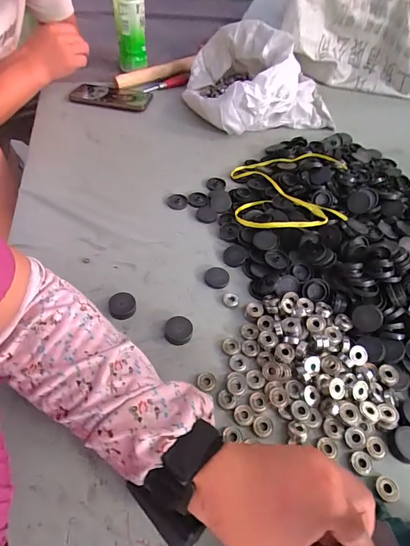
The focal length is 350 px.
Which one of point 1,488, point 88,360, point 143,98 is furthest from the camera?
point 143,98

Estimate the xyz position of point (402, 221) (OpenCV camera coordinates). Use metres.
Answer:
(0.291, -0.077, 0.514)

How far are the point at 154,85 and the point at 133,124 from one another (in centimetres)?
16.3

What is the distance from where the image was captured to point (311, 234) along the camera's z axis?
1.560 ft

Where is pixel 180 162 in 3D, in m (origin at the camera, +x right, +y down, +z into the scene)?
(-0.045, -0.200, 0.627)

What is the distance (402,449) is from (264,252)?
27.4 centimetres

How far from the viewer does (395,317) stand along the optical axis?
41.7 cm

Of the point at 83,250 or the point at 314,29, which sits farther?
the point at 314,29

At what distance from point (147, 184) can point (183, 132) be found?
18.2 centimetres

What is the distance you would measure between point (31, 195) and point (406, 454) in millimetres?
592

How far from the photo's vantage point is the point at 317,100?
78.8 centimetres

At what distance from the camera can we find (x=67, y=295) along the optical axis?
298mm

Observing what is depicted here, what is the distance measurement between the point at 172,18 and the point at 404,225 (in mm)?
995

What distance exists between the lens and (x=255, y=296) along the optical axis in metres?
0.460

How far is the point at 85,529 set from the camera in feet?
0.978

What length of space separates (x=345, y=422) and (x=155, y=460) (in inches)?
8.57

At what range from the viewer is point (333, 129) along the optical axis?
2.455ft

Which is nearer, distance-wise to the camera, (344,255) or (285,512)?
(285,512)

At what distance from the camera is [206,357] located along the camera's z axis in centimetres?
40.4

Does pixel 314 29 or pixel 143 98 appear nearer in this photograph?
pixel 143 98

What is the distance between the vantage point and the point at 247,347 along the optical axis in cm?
41.1

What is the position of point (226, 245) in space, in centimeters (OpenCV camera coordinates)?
(3.2, -4.0, 51.2)

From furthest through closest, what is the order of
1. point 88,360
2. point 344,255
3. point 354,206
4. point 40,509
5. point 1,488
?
point 354,206 → point 344,255 → point 40,509 → point 88,360 → point 1,488
